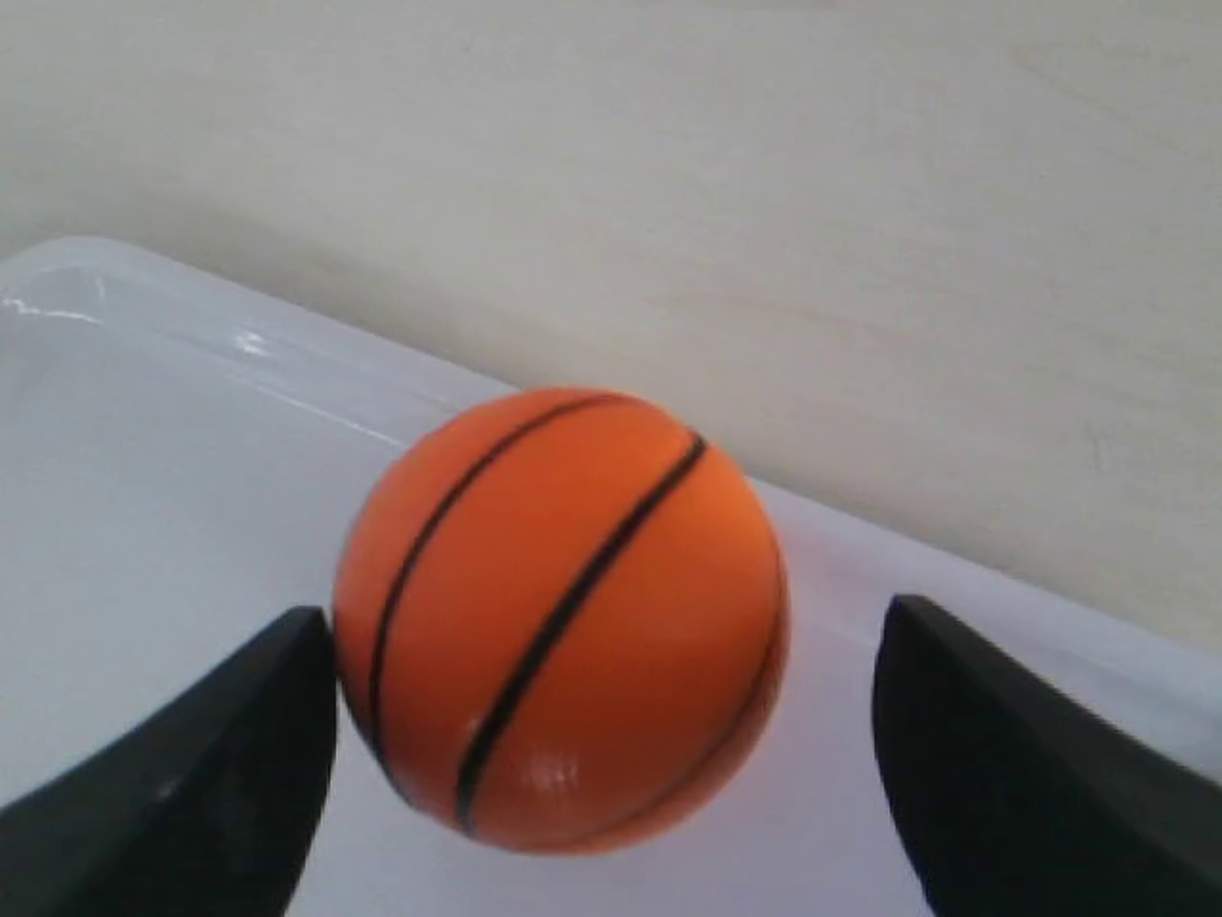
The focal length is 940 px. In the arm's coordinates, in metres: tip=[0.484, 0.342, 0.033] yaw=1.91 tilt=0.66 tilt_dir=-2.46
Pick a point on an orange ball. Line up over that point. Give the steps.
Orange ball: at (566, 621)
Spot straight below the gripper: (604, 670)
Gap right in the image: about 0.004 m
Gap up in the image: about 0.005 m
Image right, in the arm's axes = (cos(yaw), sin(yaw)) = (cos(1.91), sin(1.91)) = (-0.333, 0.943)
Image up, in the arm's axes = (-sin(yaw), cos(yaw)) = (-0.943, -0.333)
Move = gap right * image right + gap up * image up = 0.004 * (-0.333, 0.943) + 0.005 * (-0.943, -0.333) = (-0.006, 0.002) m
Goal = tip + move = (0.484, 0.342) + (-0.006, 0.002) = (0.478, 0.344) m
Distance to move = sqrt((-0.006)^2 + 0.002^2) = 0.006 m
Lined up before moving (within 0.02 m)? 0.006 < 0.02, so yes
